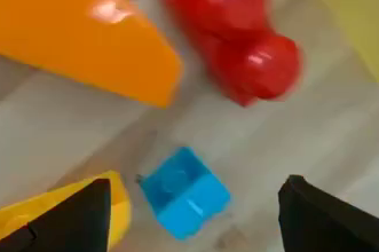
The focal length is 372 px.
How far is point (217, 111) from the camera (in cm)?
18.9
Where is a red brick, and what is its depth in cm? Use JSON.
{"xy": [231, 26], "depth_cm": 13.7}
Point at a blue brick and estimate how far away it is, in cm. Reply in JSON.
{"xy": [183, 190], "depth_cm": 16.4}
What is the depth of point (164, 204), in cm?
16.6
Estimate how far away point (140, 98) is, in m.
0.14
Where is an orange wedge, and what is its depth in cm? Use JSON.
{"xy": [38, 11], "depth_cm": 12.2}
